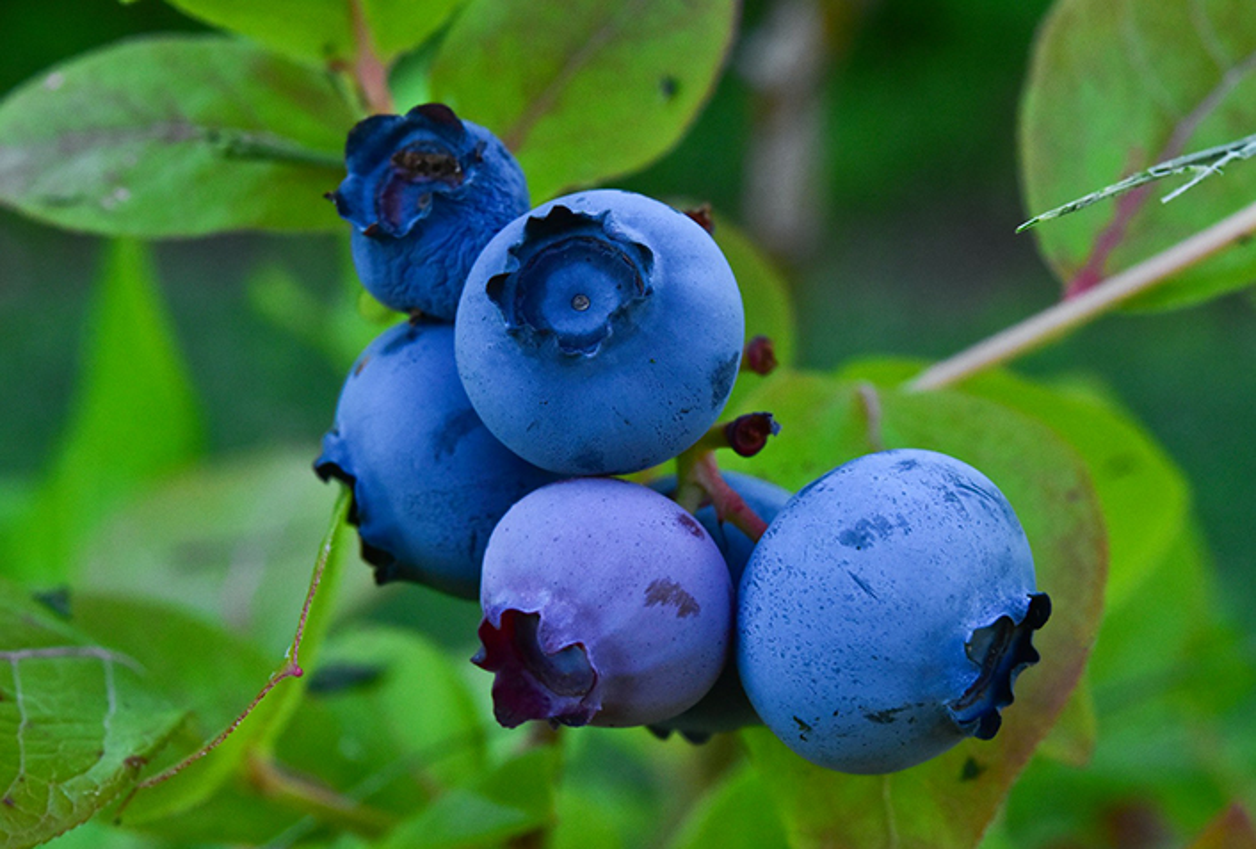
[request] Measure the width of the blueberry at pixel (x=888, y=611) from the image. Measure in cm. Return JSON.
[reply] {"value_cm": 1.5}
[request] Let me know the length of the cluster of blueberries at pixel (x=625, y=557). Measure in cm. Return JSON.
[reply] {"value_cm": 3.8}
[request] camera to the blueberry at pixel (x=888, y=611) distance pls
Measure in cm. Return JSON.
[reply] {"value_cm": 7.8}
